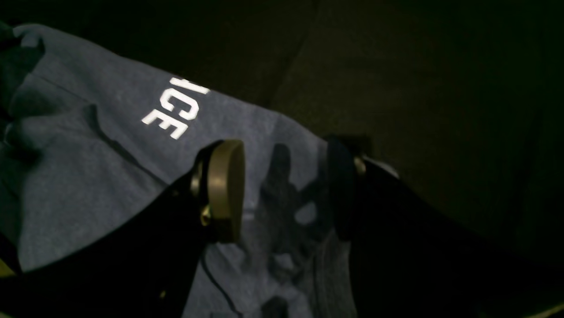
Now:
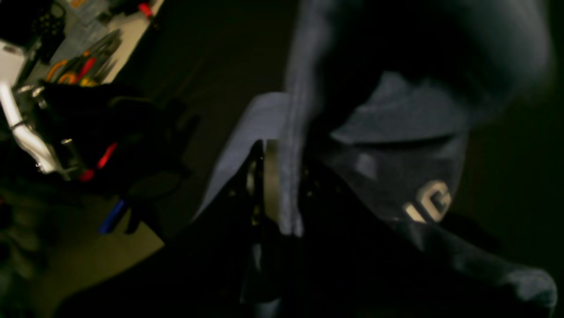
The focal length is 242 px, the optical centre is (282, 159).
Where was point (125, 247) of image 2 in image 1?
out of view
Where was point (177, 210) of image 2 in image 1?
out of view
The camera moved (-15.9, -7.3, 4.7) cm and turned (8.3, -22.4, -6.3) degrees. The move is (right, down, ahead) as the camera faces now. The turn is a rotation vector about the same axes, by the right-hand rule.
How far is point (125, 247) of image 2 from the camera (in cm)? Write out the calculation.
Same point in image 1: out of view, so can't triangulate
Depth ≈ 31.8 cm
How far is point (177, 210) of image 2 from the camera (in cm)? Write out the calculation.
Same point in image 1: out of view, so can't triangulate
Depth ≈ 30.8 cm
